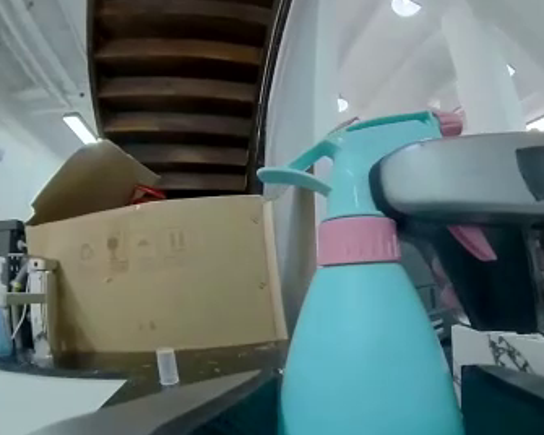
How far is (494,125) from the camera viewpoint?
0.822 m

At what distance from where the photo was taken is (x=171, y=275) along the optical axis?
0.448m

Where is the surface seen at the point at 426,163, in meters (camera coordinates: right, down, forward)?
(0.043, -0.017, 0.061)

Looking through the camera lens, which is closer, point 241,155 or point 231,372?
point 231,372

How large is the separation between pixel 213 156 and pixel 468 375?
2252 millimetres

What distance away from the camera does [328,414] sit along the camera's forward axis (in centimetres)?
5.7

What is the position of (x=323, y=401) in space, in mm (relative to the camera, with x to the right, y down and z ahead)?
(12, 54, 59)

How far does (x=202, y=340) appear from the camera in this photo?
44.5cm

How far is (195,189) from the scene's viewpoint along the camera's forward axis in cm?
230.6

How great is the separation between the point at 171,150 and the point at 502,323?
7.656ft

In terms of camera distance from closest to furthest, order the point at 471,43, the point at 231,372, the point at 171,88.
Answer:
the point at 231,372 → the point at 471,43 → the point at 171,88

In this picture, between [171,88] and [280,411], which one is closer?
[280,411]

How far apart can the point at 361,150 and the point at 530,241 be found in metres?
0.108

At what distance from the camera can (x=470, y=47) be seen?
962 millimetres

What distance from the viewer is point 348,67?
2.284 meters

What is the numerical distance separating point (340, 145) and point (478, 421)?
0.124m

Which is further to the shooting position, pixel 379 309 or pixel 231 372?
pixel 231 372

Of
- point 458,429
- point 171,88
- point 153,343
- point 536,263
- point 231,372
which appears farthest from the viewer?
point 171,88

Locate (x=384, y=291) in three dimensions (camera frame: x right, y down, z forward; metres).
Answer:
(0.033, 0.023, 0.067)

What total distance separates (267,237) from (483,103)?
1.274 m

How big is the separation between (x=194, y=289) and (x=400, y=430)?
1.458ft

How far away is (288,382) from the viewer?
7.3 centimetres

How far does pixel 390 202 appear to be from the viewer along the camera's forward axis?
0.070 m
